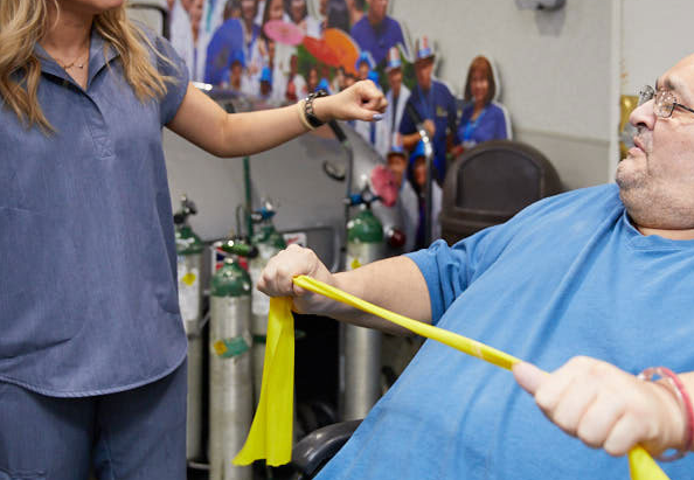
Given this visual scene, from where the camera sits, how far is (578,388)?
1.12m

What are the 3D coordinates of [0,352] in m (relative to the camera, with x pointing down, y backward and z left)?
(0.20, -2.06, 0.61)

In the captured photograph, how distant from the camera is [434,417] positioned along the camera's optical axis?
64.9 inches

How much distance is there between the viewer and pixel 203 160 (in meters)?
3.84

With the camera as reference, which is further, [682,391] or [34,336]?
[34,336]

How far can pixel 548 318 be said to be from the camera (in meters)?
1.67

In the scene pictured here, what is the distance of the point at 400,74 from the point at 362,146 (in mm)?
632

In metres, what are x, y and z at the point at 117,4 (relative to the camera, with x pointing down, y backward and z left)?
(-0.43, -2.12, 0.42)

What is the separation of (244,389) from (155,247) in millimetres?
1428

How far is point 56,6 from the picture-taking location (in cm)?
210

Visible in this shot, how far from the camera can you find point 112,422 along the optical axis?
7.12 feet

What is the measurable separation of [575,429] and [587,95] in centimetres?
290

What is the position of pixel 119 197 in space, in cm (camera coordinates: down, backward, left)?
(-8, -209, 41)

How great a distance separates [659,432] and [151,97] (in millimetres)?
1326

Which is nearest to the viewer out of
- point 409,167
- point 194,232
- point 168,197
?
point 168,197

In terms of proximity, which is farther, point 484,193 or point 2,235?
point 484,193

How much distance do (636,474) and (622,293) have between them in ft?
1.66

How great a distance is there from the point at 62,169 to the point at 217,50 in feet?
12.5

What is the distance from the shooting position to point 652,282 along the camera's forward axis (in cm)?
161

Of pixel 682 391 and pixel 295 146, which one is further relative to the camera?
pixel 295 146

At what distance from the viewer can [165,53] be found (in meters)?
2.28

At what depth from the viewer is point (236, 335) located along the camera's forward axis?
349 cm

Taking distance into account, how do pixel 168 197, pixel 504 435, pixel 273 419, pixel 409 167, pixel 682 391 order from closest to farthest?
1. pixel 682 391
2. pixel 504 435
3. pixel 273 419
4. pixel 168 197
5. pixel 409 167
